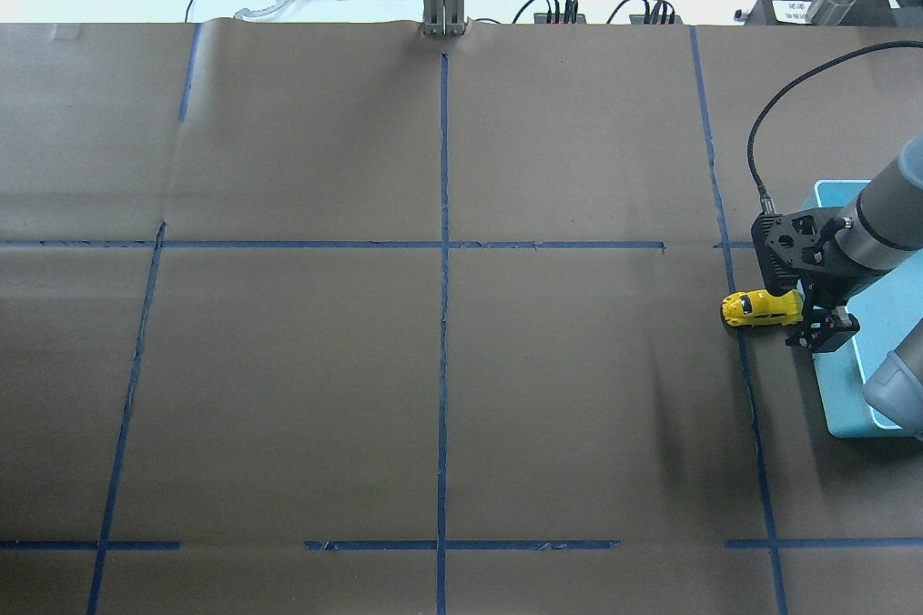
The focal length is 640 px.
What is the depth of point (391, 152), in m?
0.948
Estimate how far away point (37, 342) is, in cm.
83.7
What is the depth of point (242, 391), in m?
0.821
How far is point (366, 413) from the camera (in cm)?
81.4
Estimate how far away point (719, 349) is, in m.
0.849
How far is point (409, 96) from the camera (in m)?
0.987
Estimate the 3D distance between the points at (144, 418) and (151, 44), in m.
0.615
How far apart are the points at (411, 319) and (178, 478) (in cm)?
35.1
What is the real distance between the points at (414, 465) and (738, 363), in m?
0.444
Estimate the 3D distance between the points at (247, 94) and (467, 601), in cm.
79.4
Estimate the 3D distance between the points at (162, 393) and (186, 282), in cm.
15.5
